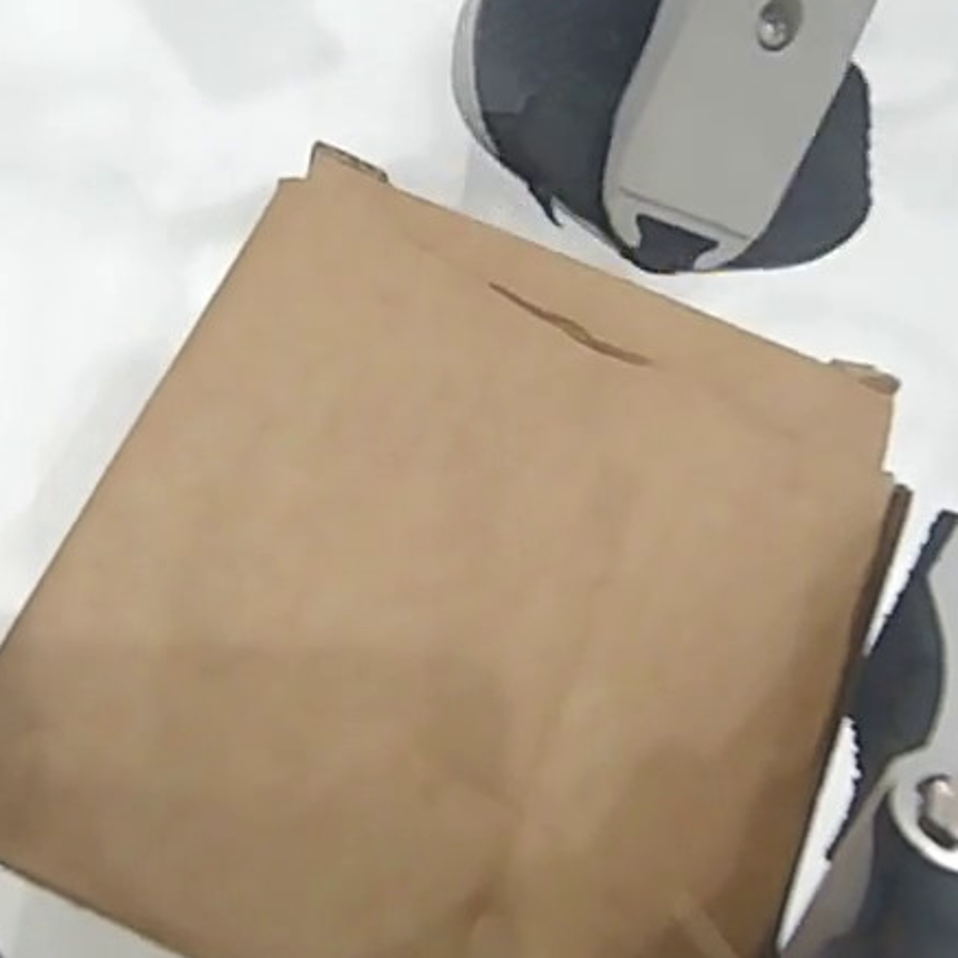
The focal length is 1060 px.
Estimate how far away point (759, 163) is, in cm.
12.3
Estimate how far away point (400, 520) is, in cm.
11.0
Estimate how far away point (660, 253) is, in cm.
13.5
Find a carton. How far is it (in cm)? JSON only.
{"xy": [452, 696], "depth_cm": 10.3}
